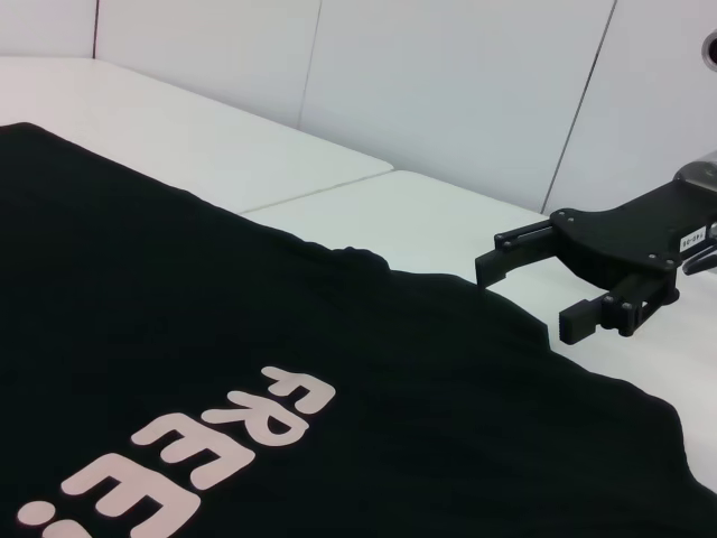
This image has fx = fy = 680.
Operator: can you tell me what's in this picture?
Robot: A black robot gripper hovers near a dark piece of fabric with pale pink lettering, spread on a white surface in front of white panels.
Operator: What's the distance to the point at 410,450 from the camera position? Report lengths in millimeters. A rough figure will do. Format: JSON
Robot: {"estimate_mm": 353}
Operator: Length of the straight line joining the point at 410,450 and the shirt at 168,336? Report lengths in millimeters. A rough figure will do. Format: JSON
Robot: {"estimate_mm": 158}
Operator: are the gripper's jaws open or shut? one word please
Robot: open
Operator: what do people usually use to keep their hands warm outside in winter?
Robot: gloves or mittens
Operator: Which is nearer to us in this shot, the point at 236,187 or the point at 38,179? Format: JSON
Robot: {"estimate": "point at 38,179"}
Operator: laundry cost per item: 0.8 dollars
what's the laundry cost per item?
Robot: 0.8 dollars
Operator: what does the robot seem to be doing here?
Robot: It seems to be handling or folding a piece of dark clothing laid on a white table.
